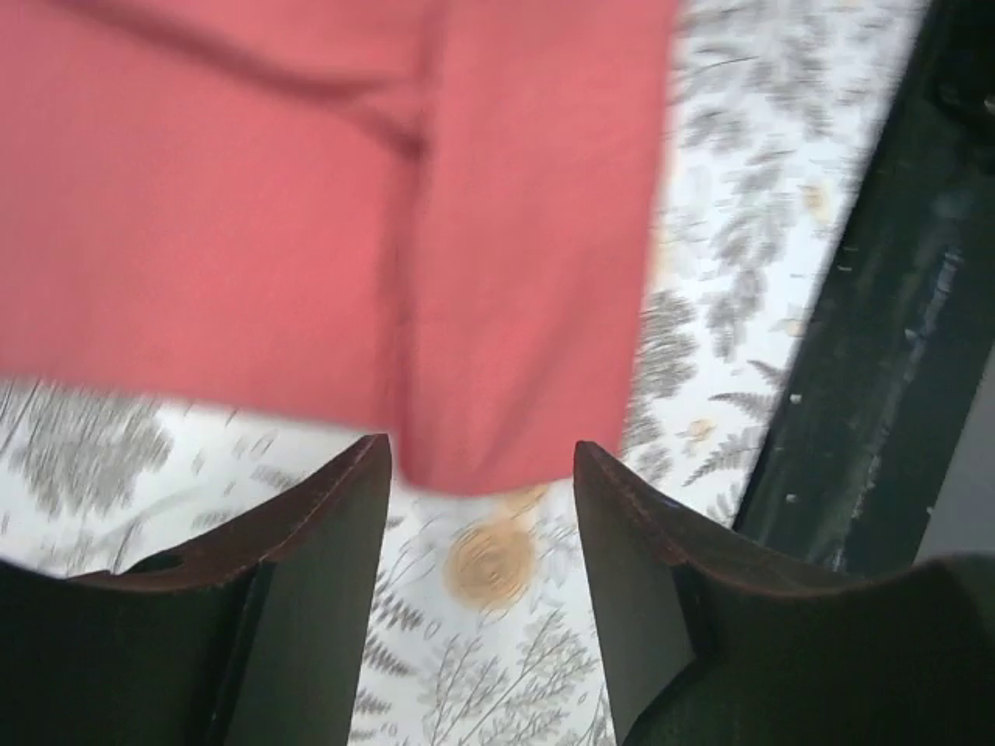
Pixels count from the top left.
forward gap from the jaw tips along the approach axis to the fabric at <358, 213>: 11.3 cm
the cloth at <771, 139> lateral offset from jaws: right: 13.7 cm
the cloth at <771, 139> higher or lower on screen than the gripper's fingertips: higher
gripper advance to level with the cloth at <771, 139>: 19.1 cm
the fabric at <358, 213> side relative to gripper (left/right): left
